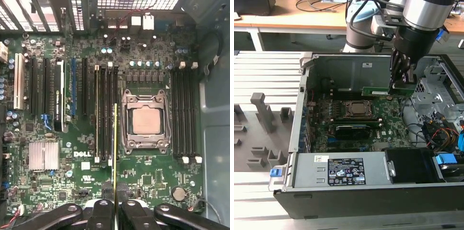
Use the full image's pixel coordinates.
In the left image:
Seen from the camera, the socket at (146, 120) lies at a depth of 0.30 m.
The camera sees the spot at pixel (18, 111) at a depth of 0.29 m.
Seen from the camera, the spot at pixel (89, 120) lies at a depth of 0.30 m.
